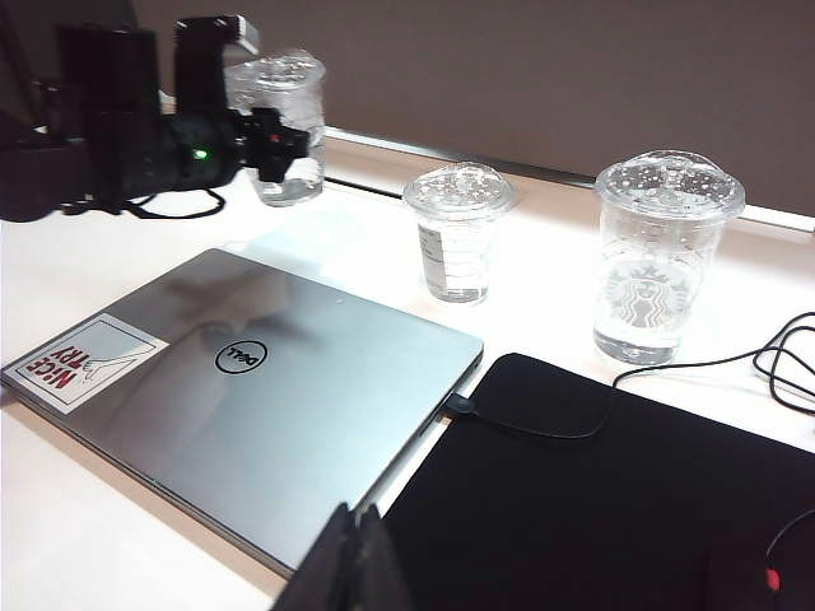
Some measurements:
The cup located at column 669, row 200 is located 35.8 centimeters from the end effector's fingertips.
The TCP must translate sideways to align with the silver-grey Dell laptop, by 11.4 centimeters to the left.
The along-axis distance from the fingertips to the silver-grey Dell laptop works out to 26.8 centimeters.
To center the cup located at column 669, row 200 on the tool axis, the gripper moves 17.2 centimeters to the right and 6.2 centimeters down.
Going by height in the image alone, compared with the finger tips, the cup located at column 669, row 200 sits higher.
